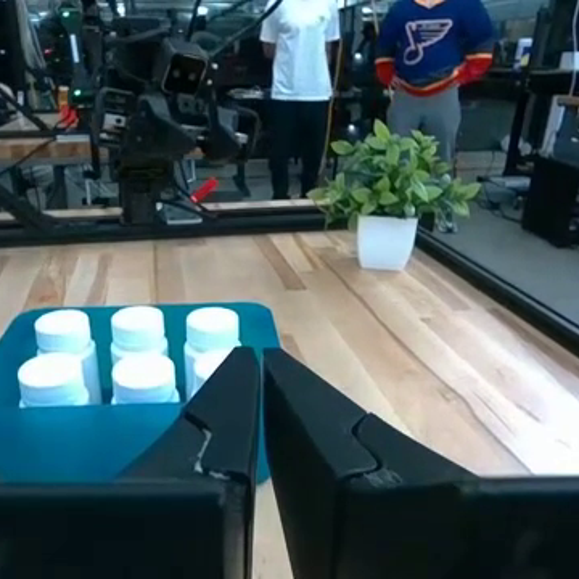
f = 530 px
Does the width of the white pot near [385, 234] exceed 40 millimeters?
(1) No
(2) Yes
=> 2
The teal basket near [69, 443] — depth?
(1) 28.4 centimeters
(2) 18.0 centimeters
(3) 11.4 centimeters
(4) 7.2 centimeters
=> 1
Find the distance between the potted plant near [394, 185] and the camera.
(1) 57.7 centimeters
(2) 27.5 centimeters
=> 1
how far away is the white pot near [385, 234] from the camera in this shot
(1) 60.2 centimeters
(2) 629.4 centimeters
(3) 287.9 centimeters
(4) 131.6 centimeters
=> 1
